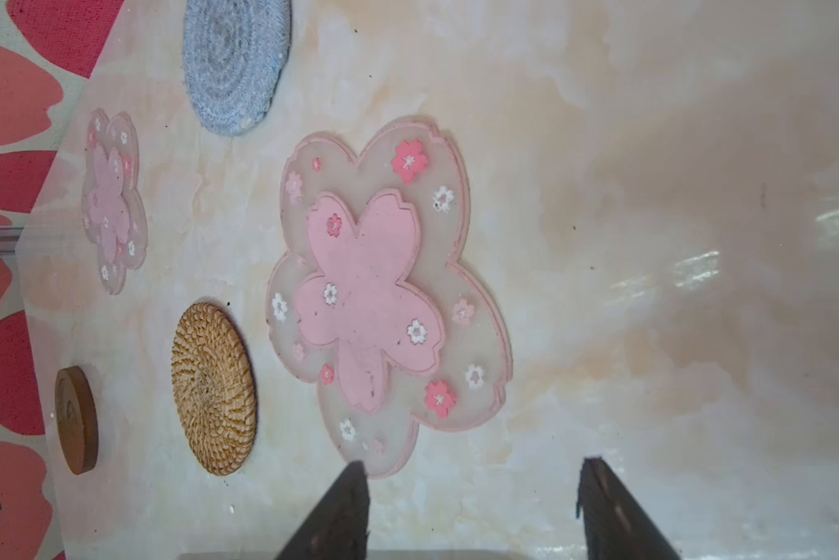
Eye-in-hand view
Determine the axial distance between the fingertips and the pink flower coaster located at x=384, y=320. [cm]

9.0 cm

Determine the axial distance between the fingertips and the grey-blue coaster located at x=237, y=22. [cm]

19.3 cm

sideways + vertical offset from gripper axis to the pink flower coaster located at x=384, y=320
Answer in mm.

left by 38 mm; down by 21 mm

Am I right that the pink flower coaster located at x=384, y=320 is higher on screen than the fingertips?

yes

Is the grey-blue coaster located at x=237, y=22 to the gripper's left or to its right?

left

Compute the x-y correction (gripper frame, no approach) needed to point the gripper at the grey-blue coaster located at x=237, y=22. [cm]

left by 12.7 cm; up by 9.1 cm

